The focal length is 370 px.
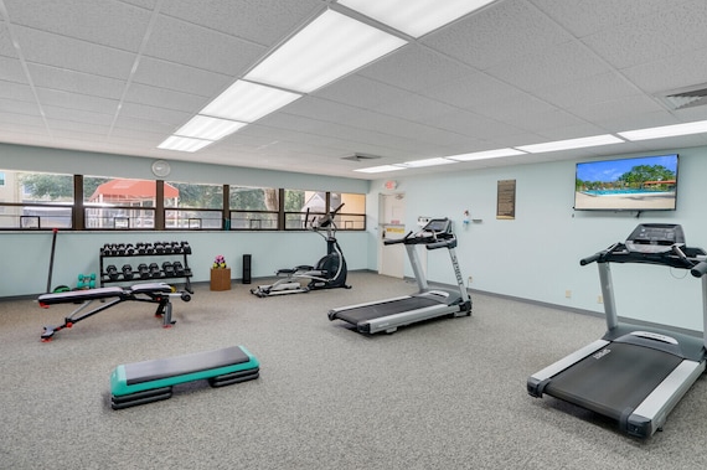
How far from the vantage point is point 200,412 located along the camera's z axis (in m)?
2.77

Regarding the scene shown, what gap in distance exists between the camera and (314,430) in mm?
2505

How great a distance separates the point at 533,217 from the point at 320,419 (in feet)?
16.7

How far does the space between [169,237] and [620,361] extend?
718 centimetres

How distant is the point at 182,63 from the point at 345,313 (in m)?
3.41

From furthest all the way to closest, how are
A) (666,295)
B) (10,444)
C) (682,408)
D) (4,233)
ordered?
(4,233)
(666,295)
(682,408)
(10,444)

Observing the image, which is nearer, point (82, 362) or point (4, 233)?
point (82, 362)

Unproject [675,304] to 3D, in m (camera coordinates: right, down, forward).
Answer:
(4.20, 0.90, 4.68)

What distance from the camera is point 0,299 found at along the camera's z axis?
5.99 m

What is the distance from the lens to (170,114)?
3879 mm

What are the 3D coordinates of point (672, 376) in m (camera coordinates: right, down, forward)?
(2.59, 1.14, 2.92)

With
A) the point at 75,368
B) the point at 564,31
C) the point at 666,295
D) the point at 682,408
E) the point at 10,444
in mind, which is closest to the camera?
the point at 564,31

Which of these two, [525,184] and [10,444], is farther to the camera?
[525,184]

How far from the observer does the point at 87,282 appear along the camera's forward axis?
626 centimetres

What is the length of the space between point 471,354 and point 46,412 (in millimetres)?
3657

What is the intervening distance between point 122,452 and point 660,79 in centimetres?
427

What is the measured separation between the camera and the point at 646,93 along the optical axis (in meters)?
2.77

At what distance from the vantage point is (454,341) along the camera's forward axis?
4.37m

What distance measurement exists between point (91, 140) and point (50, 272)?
85.1 inches

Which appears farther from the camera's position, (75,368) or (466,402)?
(75,368)

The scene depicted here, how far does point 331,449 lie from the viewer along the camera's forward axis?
2.31 m

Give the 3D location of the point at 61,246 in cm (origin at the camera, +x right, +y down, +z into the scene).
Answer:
(-481, 18, 632)

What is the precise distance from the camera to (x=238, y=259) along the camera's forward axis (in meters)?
7.94
